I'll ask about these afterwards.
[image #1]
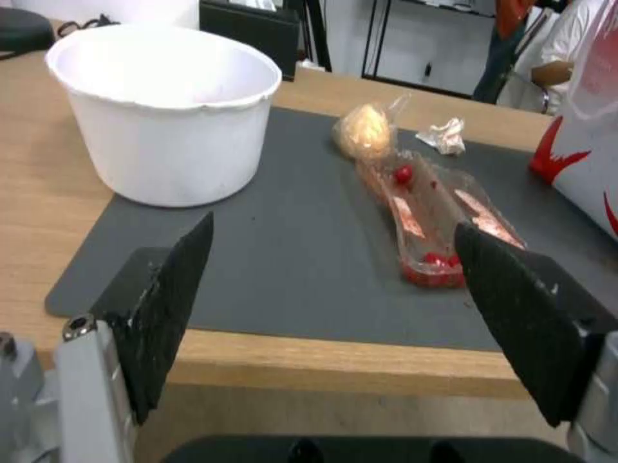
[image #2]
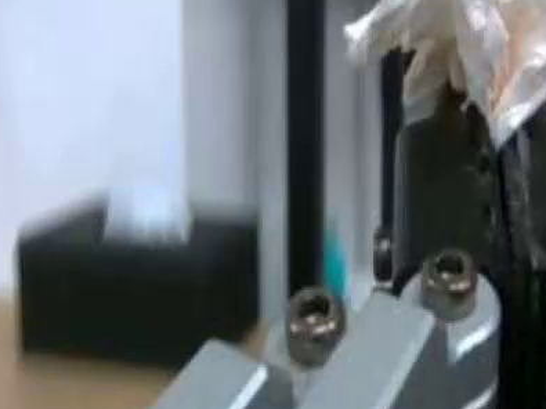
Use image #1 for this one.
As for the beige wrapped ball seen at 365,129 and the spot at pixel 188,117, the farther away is the beige wrapped ball seen at 365,129.
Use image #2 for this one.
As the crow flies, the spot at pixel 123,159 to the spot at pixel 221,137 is 0.118m.
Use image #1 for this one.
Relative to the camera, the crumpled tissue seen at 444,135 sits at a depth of 0.540m.
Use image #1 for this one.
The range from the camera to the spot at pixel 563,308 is 0.075m.
